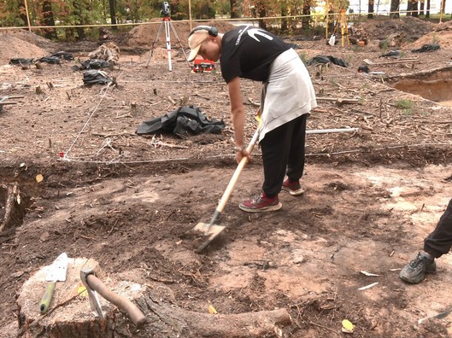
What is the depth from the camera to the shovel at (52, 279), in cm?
193.1
